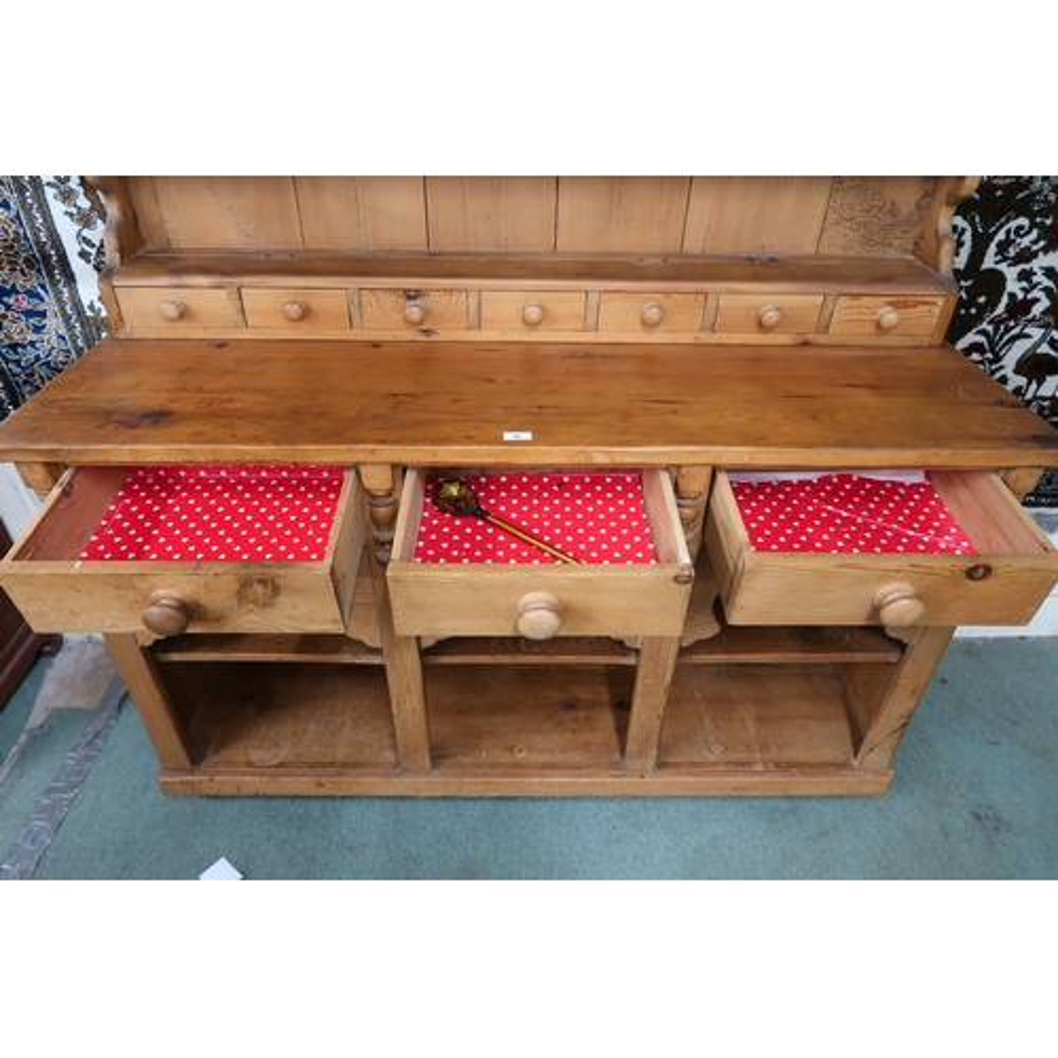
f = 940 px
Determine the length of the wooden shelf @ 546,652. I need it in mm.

~1379 millimetres.

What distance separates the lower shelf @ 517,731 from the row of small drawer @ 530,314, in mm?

~876 millimetres.

